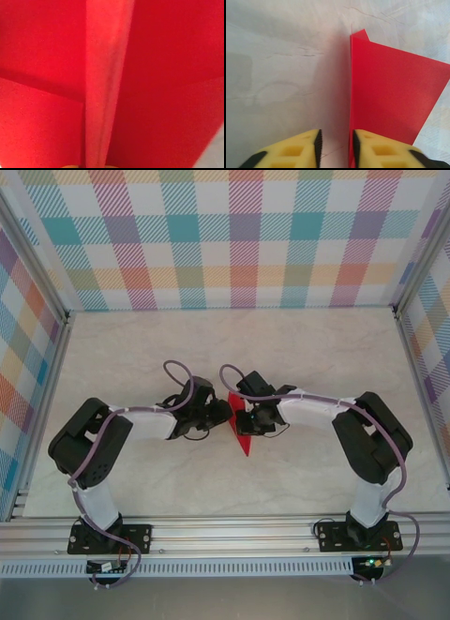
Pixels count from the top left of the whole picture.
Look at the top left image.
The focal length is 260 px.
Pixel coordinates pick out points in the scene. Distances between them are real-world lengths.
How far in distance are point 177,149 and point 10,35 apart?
76 millimetres

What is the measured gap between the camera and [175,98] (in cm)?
8.7

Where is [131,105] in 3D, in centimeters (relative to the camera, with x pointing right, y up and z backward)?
(0.7, -0.8, -9.0)

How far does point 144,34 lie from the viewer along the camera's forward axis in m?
0.084

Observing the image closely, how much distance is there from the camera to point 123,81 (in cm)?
8.9

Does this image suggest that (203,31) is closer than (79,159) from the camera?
Yes

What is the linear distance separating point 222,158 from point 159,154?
0.021 meters

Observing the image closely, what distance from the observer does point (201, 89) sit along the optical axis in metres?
0.085

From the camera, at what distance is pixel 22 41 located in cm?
9.6

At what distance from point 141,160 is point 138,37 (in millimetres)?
44

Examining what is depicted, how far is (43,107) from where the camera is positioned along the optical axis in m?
0.101

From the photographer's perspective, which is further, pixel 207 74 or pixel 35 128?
pixel 35 128

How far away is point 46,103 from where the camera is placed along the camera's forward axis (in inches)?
3.97

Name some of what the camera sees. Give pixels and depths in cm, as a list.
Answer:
- red paper plane (179, 43): 8.3 cm

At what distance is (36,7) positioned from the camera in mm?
92

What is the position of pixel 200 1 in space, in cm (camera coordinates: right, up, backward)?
(2.6, 2.5, -7.9)

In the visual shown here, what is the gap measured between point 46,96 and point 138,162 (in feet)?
0.142
